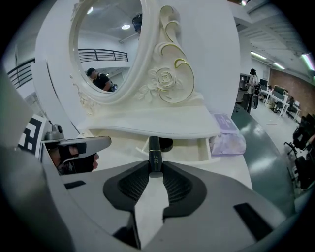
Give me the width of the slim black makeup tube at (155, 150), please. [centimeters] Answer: 2.0
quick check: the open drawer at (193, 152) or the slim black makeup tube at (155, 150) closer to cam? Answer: slim black makeup tube
